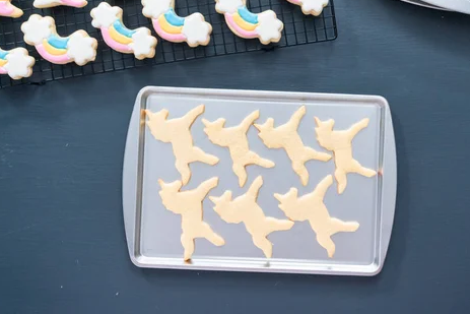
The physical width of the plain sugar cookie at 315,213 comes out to 8.1 cm.
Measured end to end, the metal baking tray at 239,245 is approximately 35.1 cm.
